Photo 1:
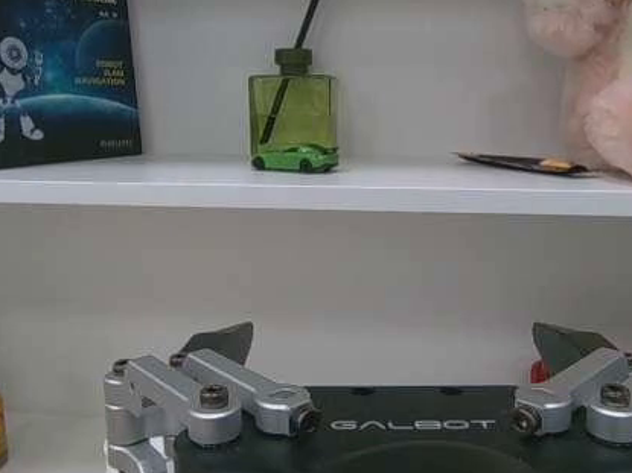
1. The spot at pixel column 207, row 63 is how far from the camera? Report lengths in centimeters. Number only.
67.5
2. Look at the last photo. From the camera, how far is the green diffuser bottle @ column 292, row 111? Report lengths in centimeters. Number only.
63.1
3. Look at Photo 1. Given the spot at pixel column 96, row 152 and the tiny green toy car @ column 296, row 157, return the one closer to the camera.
tiny green toy car @ column 296, row 157
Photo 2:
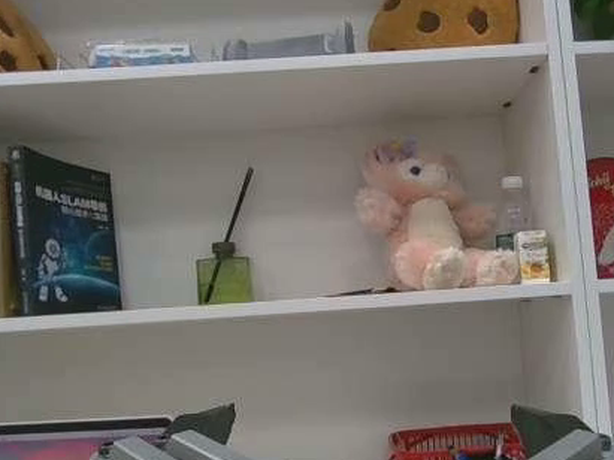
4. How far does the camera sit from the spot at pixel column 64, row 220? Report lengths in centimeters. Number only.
94.8
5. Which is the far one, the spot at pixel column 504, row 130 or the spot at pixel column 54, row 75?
spot at pixel column 504, row 130
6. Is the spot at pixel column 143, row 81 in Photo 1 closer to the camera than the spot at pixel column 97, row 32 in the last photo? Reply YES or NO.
YES
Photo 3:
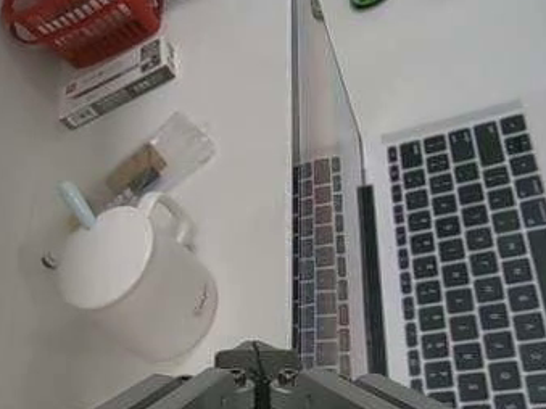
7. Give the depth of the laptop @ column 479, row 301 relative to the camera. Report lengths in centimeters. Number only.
40.2
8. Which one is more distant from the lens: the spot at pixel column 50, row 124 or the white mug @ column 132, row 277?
spot at pixel column 50, row 124
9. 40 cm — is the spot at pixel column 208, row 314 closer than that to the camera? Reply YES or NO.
NO
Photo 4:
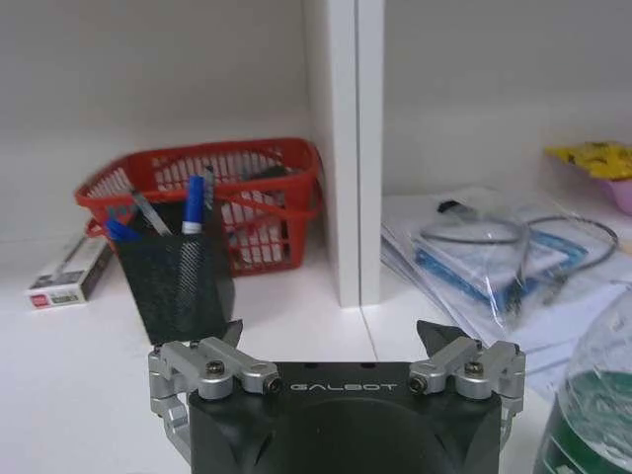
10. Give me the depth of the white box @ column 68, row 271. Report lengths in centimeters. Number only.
42.6
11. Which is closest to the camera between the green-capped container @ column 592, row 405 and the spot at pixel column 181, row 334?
green-capped container @ column 592, row 405
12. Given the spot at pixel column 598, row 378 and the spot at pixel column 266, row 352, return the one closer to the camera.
spot at pixel column 598, row 378
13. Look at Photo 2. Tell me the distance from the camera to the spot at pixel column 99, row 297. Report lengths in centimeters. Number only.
97.2
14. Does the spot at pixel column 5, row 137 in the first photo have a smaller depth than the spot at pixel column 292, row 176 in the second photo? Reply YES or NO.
YES
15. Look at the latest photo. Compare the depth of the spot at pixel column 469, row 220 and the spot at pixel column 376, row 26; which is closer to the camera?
spot at pixel column 376, row 26
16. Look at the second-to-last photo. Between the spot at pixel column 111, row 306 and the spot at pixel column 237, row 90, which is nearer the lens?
spot at pixel column 111, row 306
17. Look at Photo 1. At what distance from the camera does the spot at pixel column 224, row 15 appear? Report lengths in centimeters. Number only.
65.9
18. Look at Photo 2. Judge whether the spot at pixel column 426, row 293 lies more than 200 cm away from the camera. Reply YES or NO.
NO
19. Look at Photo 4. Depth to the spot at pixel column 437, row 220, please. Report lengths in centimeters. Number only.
44.1
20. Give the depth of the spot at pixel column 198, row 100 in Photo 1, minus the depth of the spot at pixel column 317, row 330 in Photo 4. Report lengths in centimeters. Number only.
33.5
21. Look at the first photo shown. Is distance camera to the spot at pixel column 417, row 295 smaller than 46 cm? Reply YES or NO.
NO
